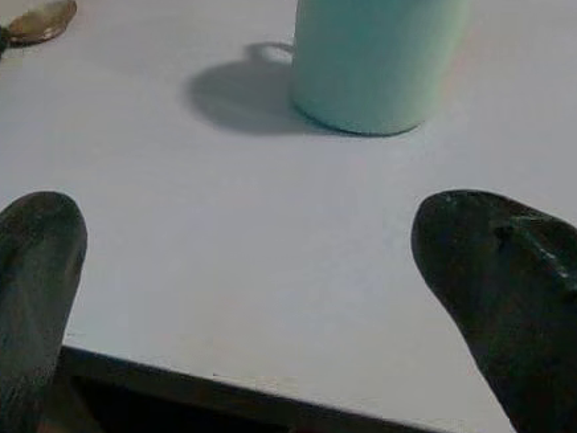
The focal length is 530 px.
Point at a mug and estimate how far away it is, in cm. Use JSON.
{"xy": [381, 12], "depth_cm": 22.6}
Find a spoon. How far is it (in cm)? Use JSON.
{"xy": [44, 23], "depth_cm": 36.8}
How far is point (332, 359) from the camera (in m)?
0.166
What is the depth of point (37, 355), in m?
0.076
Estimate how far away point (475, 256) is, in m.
0.084
